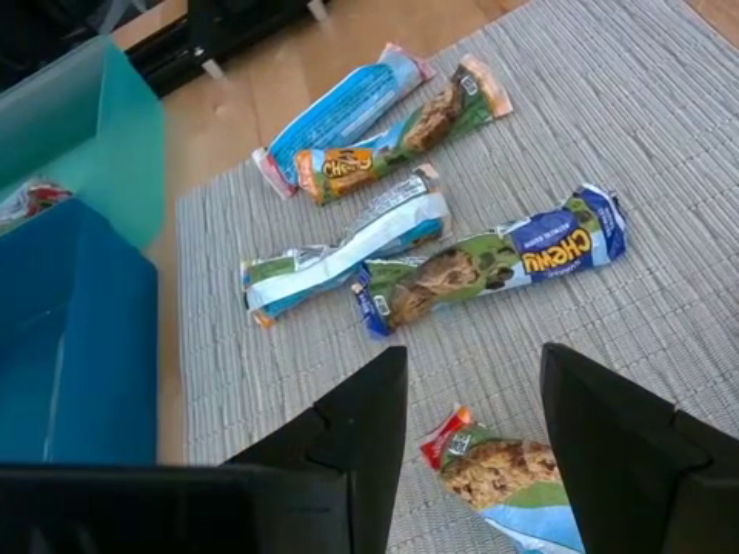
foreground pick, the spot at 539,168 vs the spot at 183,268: the spot at 539,168
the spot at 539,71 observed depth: 12.0 in
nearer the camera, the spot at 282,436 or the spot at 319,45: the spot at 282,436
